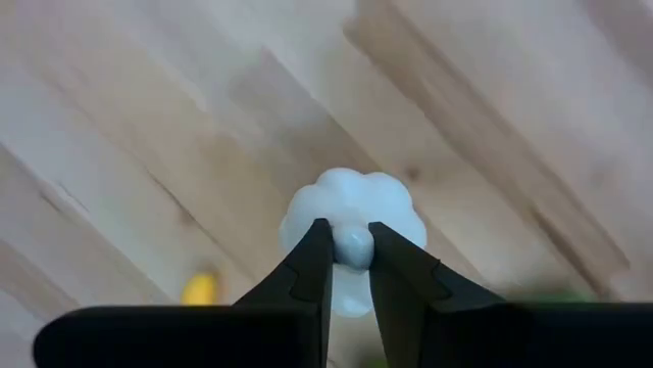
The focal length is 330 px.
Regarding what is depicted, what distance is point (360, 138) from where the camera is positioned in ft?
0.529

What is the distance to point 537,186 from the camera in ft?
0.525

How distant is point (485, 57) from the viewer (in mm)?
150

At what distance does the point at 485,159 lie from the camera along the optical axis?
0.523 ft

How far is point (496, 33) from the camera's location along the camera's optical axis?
0.486 ft

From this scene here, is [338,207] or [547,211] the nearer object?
[338,207]

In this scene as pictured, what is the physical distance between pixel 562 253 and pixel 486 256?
0.124 ft

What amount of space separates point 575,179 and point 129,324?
189 millimetres

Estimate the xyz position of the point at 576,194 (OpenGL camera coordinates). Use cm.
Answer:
(12.3, -0.7, -15.9)

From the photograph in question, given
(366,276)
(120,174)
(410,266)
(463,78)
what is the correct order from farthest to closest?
(120,174)
(463,78)
(366,276)
(410,266)

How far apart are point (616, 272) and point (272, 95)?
193 millimetres

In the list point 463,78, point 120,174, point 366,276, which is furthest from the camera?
point 120,174

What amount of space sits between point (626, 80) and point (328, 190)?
0.146m

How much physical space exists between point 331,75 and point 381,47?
26 mm

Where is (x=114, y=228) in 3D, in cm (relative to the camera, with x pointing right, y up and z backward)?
(-11.4, -2.6, -17.9)

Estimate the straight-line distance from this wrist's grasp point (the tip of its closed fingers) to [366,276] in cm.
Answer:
1.7

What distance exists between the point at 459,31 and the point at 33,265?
25.8cm

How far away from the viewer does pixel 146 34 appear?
159 millimetres

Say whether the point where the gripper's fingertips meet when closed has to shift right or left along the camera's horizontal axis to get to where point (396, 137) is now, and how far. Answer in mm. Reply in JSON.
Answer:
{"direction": "right", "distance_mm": 24}

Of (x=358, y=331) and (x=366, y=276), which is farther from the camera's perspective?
(x=358, y=331)

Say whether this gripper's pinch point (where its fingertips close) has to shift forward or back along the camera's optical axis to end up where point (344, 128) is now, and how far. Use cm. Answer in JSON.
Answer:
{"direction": "forward", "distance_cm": 5.2}

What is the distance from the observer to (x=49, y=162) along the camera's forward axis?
17.5 centimetres

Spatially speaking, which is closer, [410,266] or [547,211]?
[410,266]

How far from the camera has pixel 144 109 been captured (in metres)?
0.166

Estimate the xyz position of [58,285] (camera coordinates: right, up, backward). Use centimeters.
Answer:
(-15.3, -6.0, -18.8)

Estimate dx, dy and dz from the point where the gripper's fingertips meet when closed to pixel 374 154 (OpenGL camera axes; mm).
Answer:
(14, 31, -53)

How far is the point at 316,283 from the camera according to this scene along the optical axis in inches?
2.61
